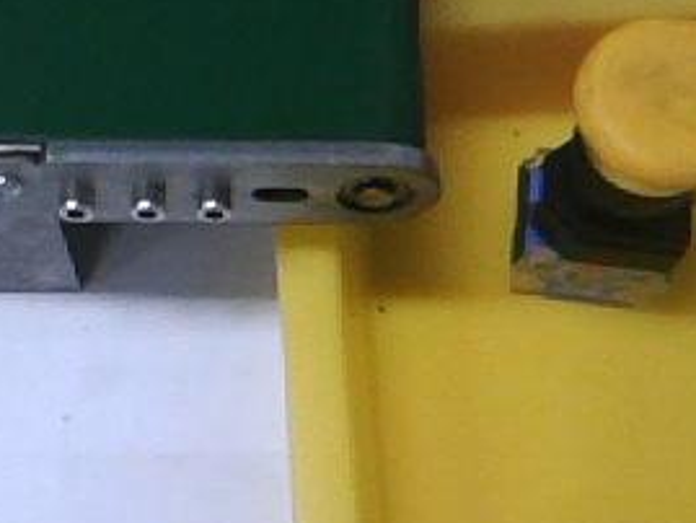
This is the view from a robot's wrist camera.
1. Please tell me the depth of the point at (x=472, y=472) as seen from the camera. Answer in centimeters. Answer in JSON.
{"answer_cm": 30.3}
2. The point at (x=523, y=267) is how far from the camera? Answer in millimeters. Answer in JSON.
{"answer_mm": 310}
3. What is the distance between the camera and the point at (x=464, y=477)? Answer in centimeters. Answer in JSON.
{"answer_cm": 30.3}
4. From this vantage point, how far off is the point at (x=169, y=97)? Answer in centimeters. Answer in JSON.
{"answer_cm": 25.9}
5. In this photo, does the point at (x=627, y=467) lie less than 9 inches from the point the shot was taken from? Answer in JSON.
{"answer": false}
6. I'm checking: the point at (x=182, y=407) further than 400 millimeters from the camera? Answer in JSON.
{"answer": false}
